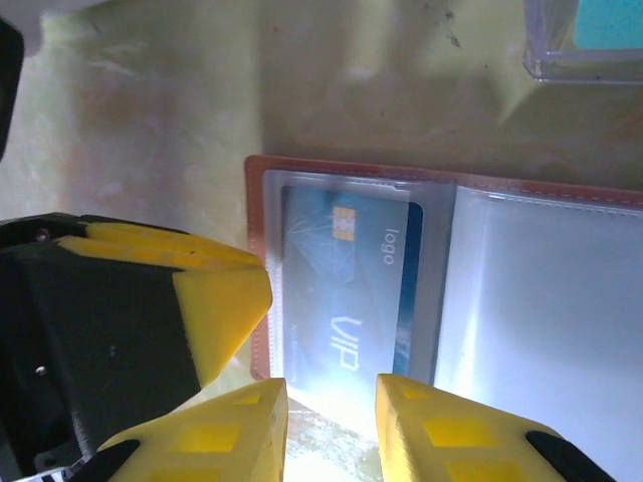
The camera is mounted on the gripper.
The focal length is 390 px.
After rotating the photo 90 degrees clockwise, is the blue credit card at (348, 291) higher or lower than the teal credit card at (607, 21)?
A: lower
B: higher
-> B
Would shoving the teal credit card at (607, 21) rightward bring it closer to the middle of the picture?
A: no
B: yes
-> A
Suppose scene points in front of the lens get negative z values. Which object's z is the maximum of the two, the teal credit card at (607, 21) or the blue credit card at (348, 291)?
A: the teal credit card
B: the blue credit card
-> A
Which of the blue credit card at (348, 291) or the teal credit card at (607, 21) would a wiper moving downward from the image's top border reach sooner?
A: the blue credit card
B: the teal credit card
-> B
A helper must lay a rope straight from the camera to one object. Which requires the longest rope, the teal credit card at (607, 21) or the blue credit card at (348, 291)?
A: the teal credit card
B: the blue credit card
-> B
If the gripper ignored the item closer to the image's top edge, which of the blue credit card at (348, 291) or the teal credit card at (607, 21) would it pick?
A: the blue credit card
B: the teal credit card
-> A
